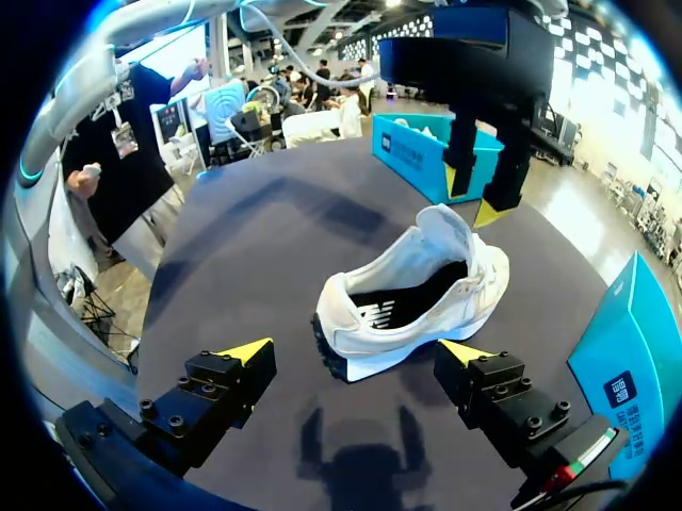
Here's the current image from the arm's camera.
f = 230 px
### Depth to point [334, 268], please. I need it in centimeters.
34.6

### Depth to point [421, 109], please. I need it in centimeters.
428.2

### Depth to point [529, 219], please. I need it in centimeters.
44.5

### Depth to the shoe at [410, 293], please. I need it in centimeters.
26.5

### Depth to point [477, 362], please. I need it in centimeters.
6.8

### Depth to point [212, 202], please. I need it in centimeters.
51.9

